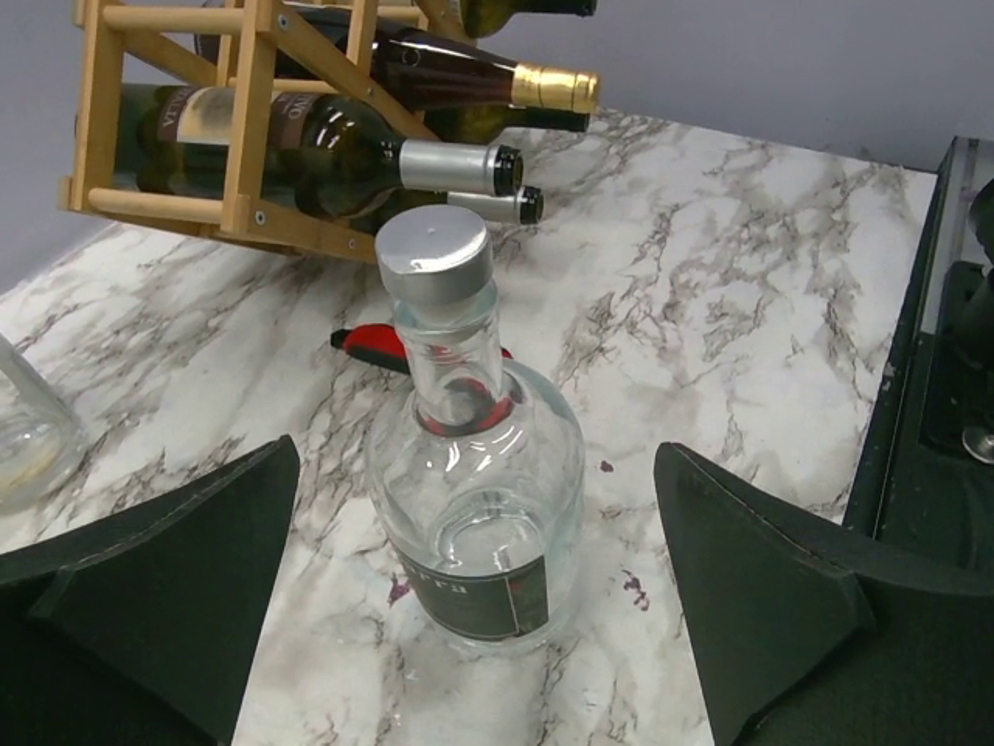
In the frame, the light-brown wooden lattice wine rack at 253,27 relative to the silver cap at 432,249 is on the left.
Vertical direction in the photo, the silver cap at 432,249 to the light-brown wooden lattice wine rack at 253,27: up.
toward the light-brown wooden lattice wine rack at 253,27, the camera-relative depth direction for the silver cap at 432,249: farther
